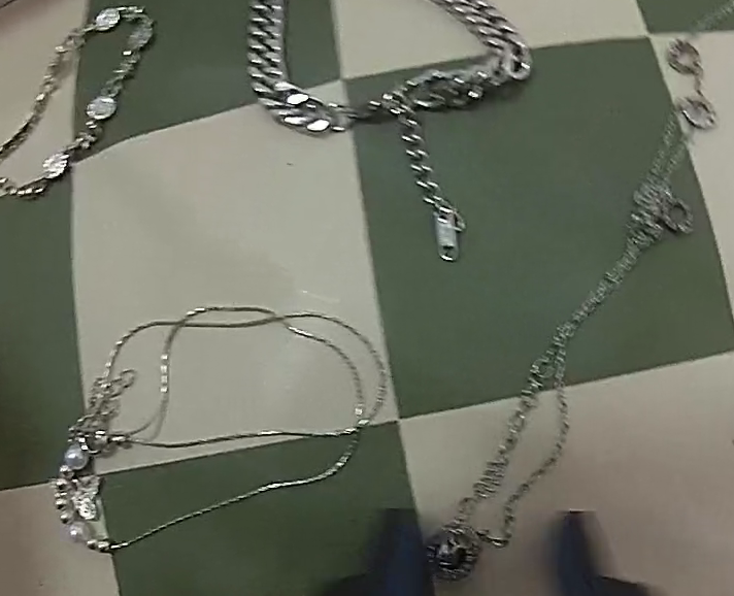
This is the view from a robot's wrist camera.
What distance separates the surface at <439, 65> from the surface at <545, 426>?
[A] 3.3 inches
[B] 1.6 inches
[A]

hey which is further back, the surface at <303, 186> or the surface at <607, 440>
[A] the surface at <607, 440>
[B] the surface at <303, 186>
[B]

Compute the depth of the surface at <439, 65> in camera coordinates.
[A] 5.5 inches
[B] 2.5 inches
[A]

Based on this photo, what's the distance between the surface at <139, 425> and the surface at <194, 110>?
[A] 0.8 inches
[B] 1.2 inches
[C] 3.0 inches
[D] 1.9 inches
[C]

